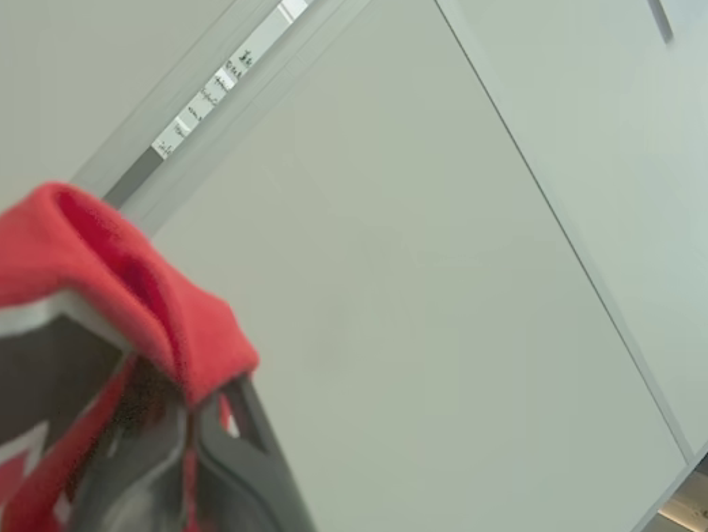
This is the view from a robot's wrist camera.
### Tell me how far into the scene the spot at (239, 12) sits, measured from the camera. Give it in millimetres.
581 mm or so.

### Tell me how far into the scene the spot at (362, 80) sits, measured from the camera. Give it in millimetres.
678 mm or so.

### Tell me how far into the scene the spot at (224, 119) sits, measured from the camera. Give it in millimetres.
600 mm or so.

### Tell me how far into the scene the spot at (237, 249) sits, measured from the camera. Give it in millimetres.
639 mm or so.

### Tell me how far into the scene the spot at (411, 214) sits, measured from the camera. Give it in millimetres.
756 mm or so.

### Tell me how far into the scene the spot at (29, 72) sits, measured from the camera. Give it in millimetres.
481 mm or so.

